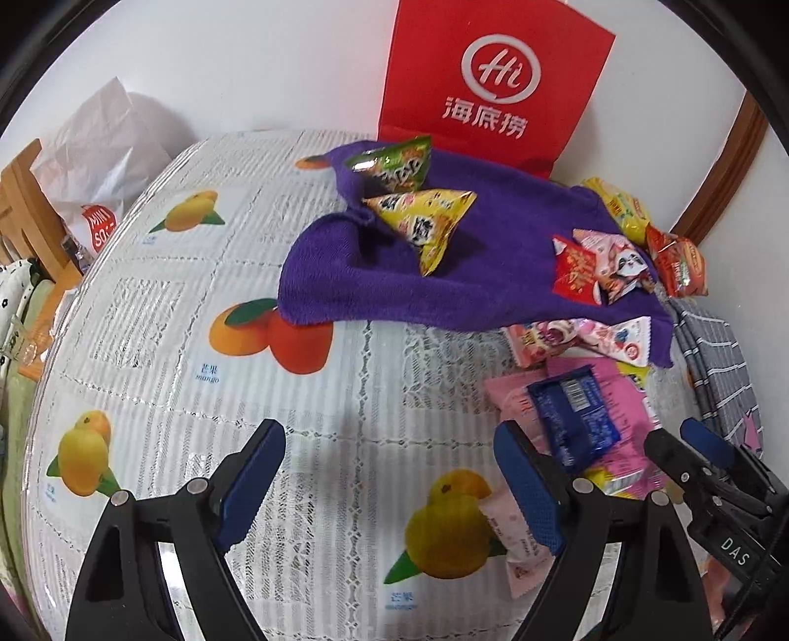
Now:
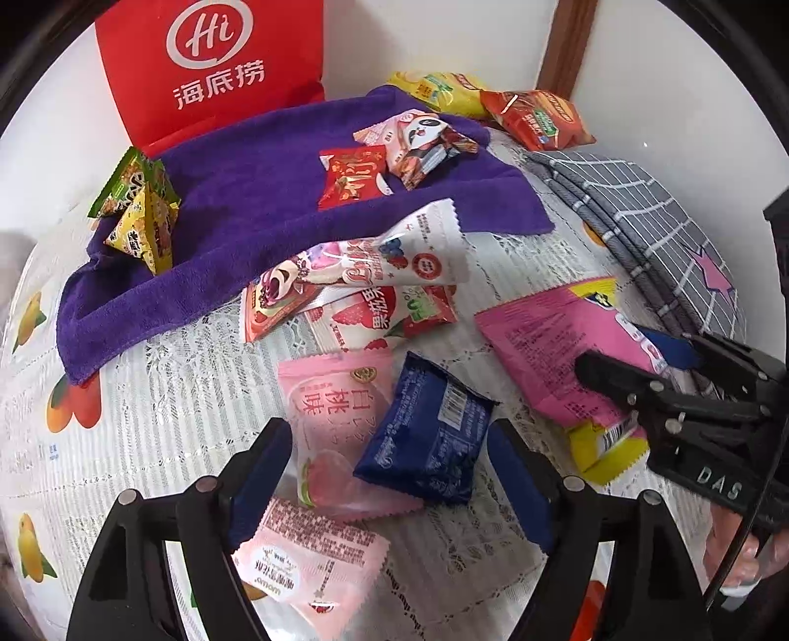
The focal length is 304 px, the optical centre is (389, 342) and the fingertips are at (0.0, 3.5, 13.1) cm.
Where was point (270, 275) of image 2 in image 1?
[547, 325]
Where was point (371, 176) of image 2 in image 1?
[591, 280]
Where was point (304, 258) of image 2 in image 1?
[572, 323]
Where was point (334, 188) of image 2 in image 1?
[567, 276]
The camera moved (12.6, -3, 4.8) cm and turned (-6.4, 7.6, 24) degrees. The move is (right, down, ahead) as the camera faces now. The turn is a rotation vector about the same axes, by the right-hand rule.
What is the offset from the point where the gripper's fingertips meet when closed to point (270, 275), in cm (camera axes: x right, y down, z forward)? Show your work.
In image 1: (547, 325)
Lens distortion: too large to triangulate
Depth ≈ 14.3 cm
Right of the camera ≈ -6.0 cm
Down from the camera ≈ -3.4 cm
From the fingertips = (right, down, depth) − fingertips = (-6.0, -3.4, 14.3) − (0.0, 3.5, 13.1) = (-6.0, -6.9, 1.2) cm
If I closed now, would that point be between the fingertips? no
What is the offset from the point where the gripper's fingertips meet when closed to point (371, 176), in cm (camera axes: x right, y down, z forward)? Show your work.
In image 1: (591, 280)
Lens distortion: too large to triangulate
Depth ≈ 19.5 cm
Right of the camera ≈ -1.4 cm
Down from the camera ≈ -12.0 cm
From the fingertips = (right, down, depth) − fingertips = (-1.4, -12.0, 19.5) − (0.0, 3.5, 13.1) = (-1.4, -15.5, 6.4) cm
If I closed now, would that point be between the fingertips? no
